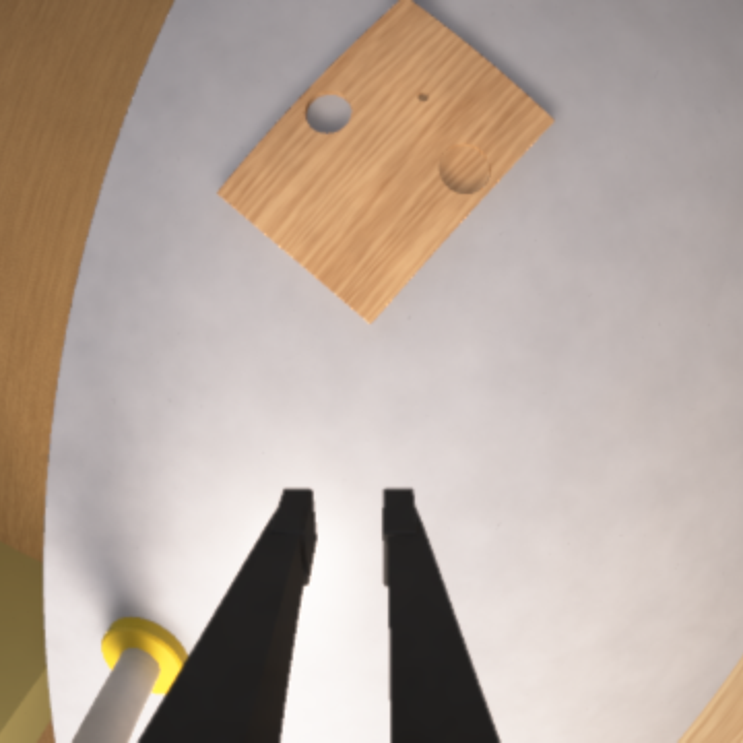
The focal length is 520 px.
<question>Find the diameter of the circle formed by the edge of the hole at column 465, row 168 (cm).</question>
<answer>3.7</answer>
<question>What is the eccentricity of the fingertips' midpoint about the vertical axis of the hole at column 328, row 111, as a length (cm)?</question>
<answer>17.7</answer>
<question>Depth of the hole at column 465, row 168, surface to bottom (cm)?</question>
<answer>0.6</answer>
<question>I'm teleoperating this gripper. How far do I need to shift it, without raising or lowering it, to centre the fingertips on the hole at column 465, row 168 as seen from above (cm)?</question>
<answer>15.0</answer>
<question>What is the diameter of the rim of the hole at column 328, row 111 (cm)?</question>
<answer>3.3</answer>
